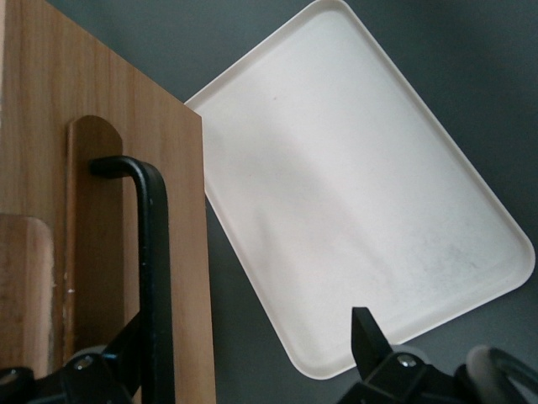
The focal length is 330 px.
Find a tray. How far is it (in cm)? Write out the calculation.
Location: (348, 201)
Edge pixels: (231, 67), (431, 328)
Span in the image = √((431 − 231)² + (328 − 67)²) = 329 px
Actual span ≈ 38.7 cm
Distance = focal length × actual span / span in the image = 330 × 38.7 / 329 = 38.8 cm
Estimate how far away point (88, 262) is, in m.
0.142
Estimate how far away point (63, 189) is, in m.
0.142
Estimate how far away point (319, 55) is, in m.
0.393
